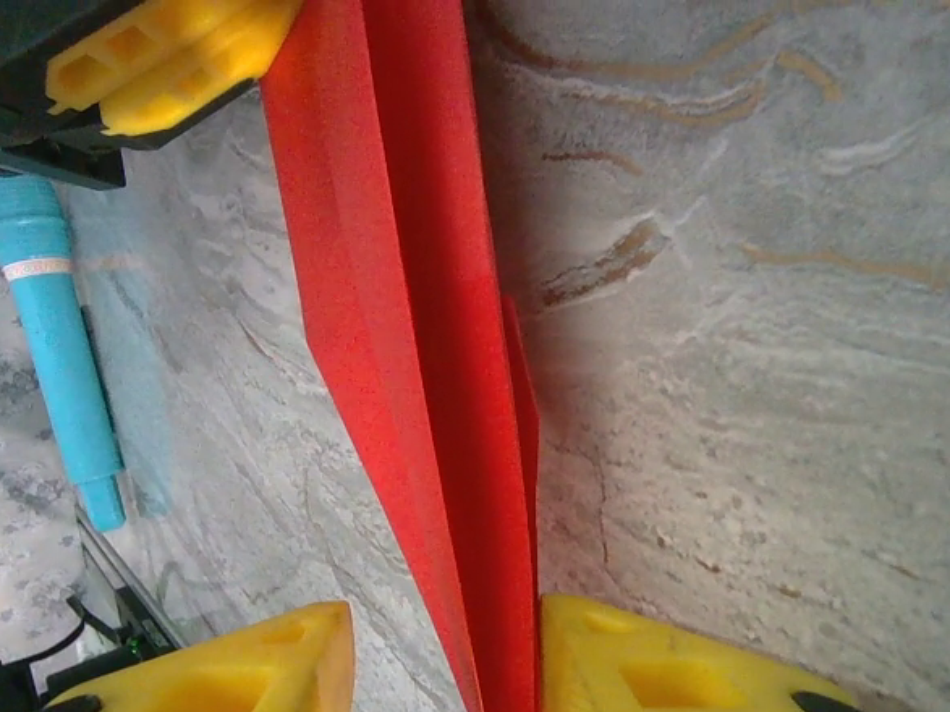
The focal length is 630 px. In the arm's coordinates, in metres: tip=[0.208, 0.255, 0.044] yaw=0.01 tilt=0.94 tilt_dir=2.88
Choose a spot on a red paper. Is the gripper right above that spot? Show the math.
Red paper: pixel (366, 84)
Spot straight below the gripper: (509, 598)
Gap right in the picture ≈ -0.031 m
Gap up in the picture ≈ 0.082 m
Picture right, in the arm's axes = (cos(yaw), sin(yaw)) = (cos(0.01), sin(0.01)) = (1.000, 0.010)
Picture up, in the arm's axes = (-sin(yaw), cos(yaw)) = (-0.010, 1.000)
Move = gap right × picture right + gap up × picture up = -0.031 × (1.000, 0.010) + 0.082 × (-0.010, 1.000) = (-0.032, 0.082) m
New position = tip + move = (0.208, 0.255) + (-0.032, 0.082) = (0.176, 0.337) m
Distance to move = √((-0.032)² + 0.082²) = 0.088 m
Lined up (within 0.02 m)? 0.088 ≥ 0.02, so no
